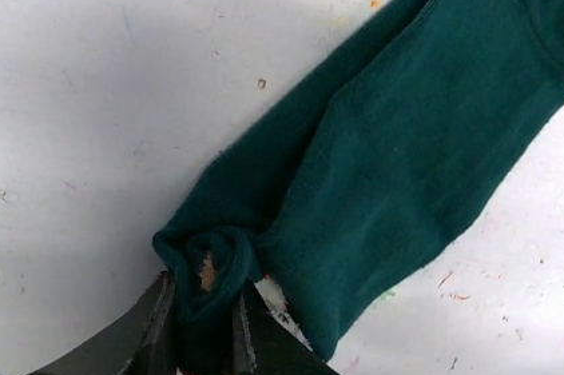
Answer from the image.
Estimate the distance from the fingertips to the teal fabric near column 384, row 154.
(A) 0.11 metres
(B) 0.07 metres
(B)

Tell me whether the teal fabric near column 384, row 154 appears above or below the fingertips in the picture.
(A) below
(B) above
(B)

